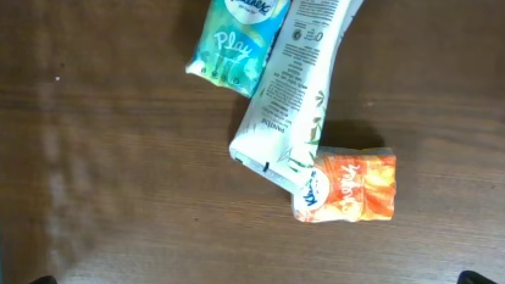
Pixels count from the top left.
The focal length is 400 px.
[request] Dragging the mouse pointer from the orange packet at (349, 185) to the teal Kleenex pack in this image, which way would it move, right or left?
A: right
B: left
[reply] B
[request] Turn the image upside down: which of the teal Kleenex pack or the orange packet at (349, 185) would now appear higher?
A: the orange packet
B: the teal Kleenex pack
[reply] A
[request] If a crop box centered on the orange packet at (349, 185) were slid until it was centered on the teal Kleenex pack, would it slide right or left?
A: left
B: right
[reply] A
